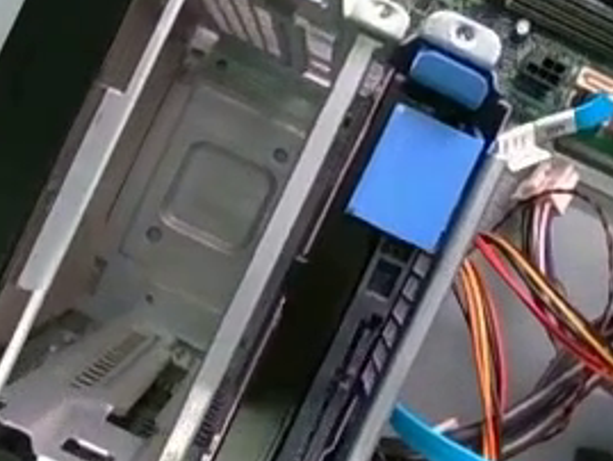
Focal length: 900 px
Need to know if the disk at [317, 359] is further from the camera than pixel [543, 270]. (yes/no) No
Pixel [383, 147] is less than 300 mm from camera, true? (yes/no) Yes
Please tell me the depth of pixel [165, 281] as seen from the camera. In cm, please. Roughly 35 cm
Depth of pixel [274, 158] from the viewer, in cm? Roughly 35 cm
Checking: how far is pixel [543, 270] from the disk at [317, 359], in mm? Roughly 138 mm
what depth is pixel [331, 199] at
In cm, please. Roughly 20 cm
